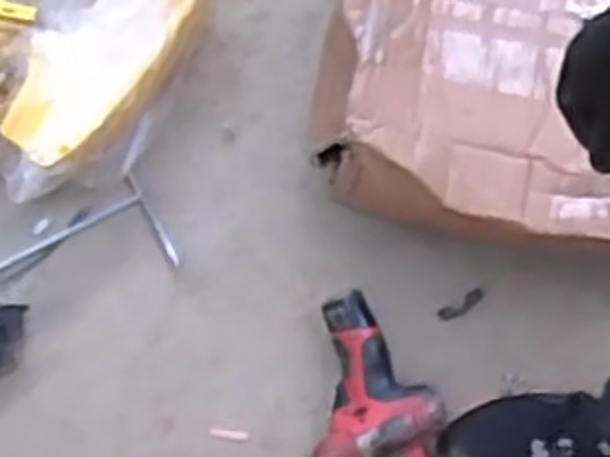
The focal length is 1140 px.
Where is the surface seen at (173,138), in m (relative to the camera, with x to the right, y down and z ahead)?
(-0.148, -0.102, 1.286)

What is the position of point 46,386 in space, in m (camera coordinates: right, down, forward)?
(-0.282, 0.172, 1.225)

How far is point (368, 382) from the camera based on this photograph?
1172 millimetres

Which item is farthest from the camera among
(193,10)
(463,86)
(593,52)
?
(193,10)

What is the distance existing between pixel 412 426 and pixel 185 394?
0.25 meters

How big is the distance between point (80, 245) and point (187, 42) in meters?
0.25

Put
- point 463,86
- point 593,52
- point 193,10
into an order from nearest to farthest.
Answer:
point 593,52 < point 463,86 < point 193,10

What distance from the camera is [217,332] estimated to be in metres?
1.25

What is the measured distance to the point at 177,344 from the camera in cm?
124.2

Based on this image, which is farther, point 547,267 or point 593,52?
point 547,267

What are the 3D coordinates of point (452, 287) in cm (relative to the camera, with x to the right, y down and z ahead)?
(16.2, 6.5, 126.0)

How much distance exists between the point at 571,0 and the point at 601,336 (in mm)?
363

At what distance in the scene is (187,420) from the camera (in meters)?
1.22

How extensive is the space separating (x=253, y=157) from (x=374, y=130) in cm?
26.1

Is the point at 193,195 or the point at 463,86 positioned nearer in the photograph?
the point at 463,86

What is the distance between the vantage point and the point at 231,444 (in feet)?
3.97

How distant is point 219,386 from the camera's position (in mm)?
1229

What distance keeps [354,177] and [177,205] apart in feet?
0.70

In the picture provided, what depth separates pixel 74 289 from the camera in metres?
1.25

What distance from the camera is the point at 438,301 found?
49.50 inches

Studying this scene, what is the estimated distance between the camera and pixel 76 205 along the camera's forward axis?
49.01 inches

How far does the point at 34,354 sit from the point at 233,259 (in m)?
0.24
